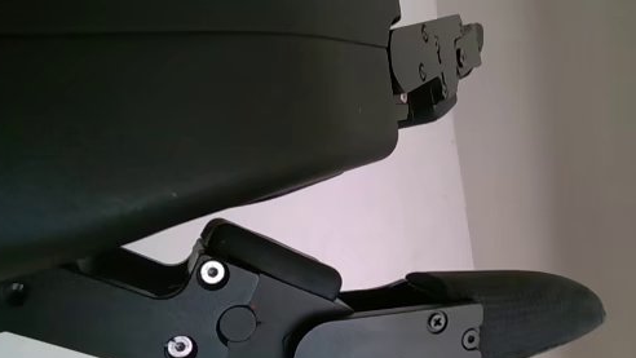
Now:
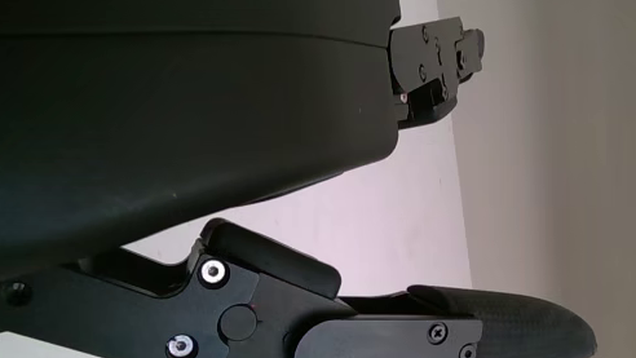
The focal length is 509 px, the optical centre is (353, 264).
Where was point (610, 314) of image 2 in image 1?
[615, 326]
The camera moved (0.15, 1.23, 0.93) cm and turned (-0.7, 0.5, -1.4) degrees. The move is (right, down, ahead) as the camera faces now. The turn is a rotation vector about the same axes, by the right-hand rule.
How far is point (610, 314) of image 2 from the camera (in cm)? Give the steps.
Match in image 1: (615, 326)
Lens distortion: small
With the camera's turn undone = (615, 326) rotated by (0.7, -0.5, 1.4) degrees = (608, 326)
Shift in y = 326 - 314 = 12 px
Pixels from centre = 326 - 264 = 62 px
Depth = (focal length × move down - pixels from centre × move ahead) / shift = (509 × 1.23 - 62 × 0.93) / 12 = (626.07 - 57.66) / 12 = 568.41 / 12 = 47.4 cm
